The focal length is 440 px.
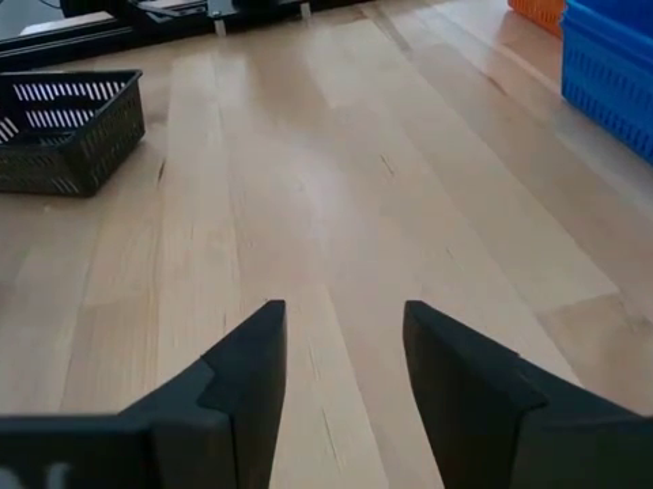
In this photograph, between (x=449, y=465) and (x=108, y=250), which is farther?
(x=108, y=250)

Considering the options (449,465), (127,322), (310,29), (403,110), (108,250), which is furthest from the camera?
(310,29)

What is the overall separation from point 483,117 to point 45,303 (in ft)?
1.074

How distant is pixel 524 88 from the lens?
0.367m

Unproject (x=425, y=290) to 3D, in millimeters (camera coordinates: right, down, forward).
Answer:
(51, 24, 233)

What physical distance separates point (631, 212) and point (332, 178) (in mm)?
180

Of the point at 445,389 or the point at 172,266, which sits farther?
the point at 172,266

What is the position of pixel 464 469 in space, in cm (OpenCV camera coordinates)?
(2.3, 3.8, 7.5)

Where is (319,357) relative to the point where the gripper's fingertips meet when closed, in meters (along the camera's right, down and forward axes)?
(-0.011, 0.035, 0.102)

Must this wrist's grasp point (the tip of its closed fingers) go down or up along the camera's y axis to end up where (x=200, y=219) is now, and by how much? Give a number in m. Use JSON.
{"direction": "up", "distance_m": 0.036}

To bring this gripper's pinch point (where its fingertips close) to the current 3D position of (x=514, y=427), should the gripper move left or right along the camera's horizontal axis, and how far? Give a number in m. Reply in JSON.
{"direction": "right", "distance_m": 0.018}

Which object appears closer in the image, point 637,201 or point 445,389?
point 445,389

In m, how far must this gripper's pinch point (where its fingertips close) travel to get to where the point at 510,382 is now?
0.048

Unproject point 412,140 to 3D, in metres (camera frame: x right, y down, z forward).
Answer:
(0.064, -0.077, 0.332)

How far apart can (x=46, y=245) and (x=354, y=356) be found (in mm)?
222

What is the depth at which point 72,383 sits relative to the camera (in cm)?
21.1

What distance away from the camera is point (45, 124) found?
397 mm

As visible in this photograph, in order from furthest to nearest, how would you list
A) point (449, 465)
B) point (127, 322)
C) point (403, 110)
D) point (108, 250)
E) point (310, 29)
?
point (310, 29), point (403, 110), point (108, 250), point (127, 322), point (449, 465)

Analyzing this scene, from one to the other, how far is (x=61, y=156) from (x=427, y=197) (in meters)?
0.246

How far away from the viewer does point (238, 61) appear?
0.468 meters

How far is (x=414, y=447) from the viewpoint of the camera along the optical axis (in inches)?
6.98

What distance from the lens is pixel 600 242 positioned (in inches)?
9.56

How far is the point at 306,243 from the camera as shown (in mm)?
266

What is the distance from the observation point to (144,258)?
271 mm

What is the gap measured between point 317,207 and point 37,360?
7.08 inches

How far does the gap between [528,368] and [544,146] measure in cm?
28.2

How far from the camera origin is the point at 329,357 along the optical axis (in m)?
0.211
